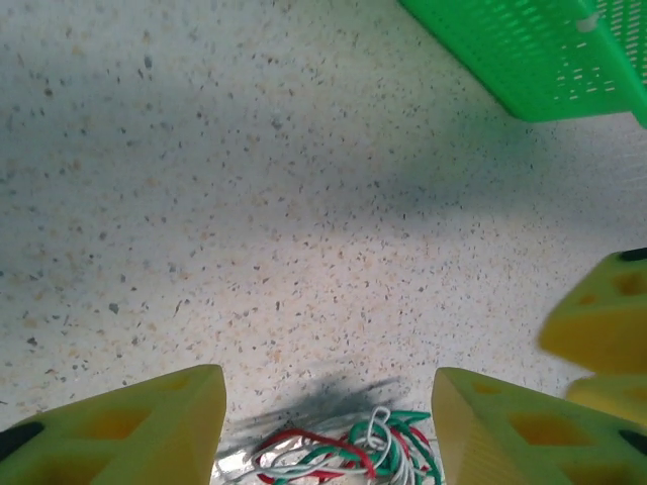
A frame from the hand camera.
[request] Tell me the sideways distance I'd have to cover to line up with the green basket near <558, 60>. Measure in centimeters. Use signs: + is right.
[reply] +14.1
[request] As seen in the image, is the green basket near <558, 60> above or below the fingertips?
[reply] above
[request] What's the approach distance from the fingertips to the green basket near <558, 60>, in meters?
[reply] 0.203
